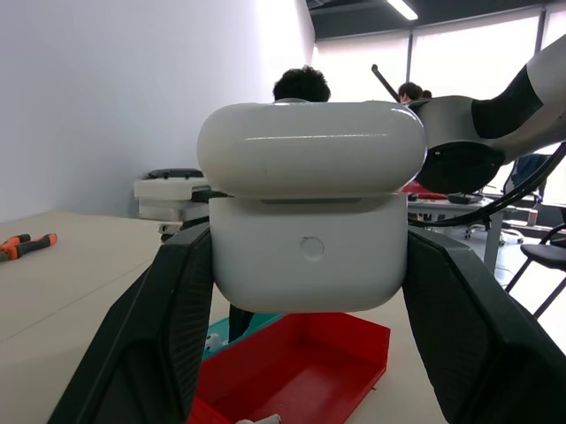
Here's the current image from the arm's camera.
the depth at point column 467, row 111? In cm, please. 28.5 centimetres
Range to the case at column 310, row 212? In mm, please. 85 millimetres
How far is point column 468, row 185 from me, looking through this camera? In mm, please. 299 millimetres
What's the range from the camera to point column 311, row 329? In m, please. 0.324 metres
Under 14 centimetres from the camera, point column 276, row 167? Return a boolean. true
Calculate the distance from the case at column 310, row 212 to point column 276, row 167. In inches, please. 0.7 inches
